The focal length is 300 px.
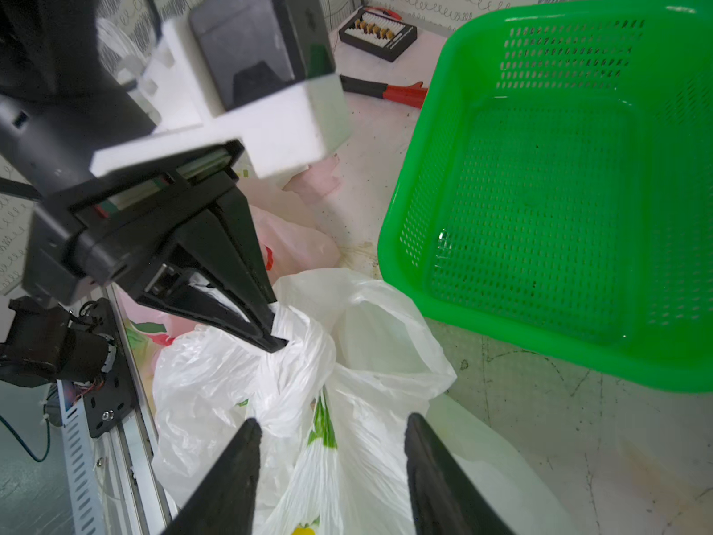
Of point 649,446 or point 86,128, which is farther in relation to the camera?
point 649,446

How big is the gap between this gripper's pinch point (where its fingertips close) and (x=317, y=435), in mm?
62

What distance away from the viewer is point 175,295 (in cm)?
14.8

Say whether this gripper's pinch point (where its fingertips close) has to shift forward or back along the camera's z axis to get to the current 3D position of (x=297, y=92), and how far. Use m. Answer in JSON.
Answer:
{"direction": "back", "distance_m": 0.020}

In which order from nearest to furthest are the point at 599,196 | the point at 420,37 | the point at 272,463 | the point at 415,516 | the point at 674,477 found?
the point at 415,516 → the point at 272,463 → the point at 674,477 → the point at 599,196 → the point at 420,37

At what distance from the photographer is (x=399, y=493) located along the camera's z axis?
146 millimetres

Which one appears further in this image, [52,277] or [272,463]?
[272,463]

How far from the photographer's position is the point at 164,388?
0.190 meters

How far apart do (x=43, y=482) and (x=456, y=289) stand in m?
0.590

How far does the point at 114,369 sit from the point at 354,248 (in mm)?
384

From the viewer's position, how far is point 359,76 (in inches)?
21.20

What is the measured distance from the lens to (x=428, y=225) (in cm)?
37.2

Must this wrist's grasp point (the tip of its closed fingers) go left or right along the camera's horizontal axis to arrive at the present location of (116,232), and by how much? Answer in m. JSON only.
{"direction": "left", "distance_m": 0.075}

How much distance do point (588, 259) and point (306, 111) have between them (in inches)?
14.27

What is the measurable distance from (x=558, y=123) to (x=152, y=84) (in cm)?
46.5

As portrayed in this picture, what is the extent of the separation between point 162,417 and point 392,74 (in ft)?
1.828

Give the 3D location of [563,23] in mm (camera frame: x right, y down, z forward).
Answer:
(236, -262, 363)

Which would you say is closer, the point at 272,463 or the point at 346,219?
the point at 272,463

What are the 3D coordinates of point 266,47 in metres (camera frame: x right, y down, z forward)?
(-0.023, -0.052, 0.073)

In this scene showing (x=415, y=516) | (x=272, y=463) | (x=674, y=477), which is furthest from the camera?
(x=674, y=477)

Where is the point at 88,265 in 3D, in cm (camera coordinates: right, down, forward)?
(-9.3, -0.1, 9.4)

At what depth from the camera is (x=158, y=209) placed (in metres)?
0.111

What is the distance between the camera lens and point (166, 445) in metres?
0.193

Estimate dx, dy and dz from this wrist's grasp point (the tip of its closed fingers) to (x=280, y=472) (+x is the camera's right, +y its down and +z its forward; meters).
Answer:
(-0.030, 0.049, 0.056)

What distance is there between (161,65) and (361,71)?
1.736ft

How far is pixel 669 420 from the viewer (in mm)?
279

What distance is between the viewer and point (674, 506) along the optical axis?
25.9 centimetres
